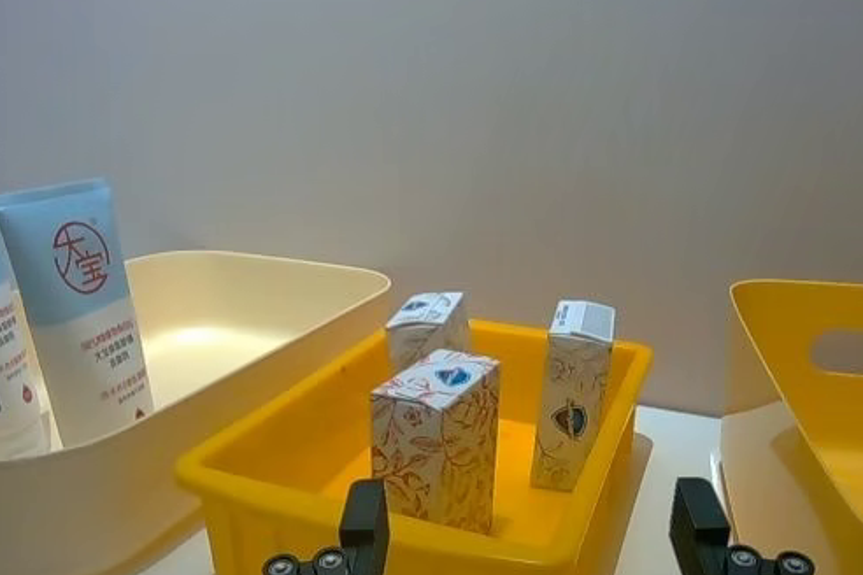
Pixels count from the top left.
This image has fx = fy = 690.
Guess the length of the small white carton located at (581, 335). Answer in cm.
Answer:
11.2 centimeters
How wide must the gripper open to fit around the small white carton located at (581, 335) in cm?
Answer:
3.3 centimeters
Depth estimate for the small white carton located at (581, 335), please. Answer in cm.
Answer:
37.2 centimeters
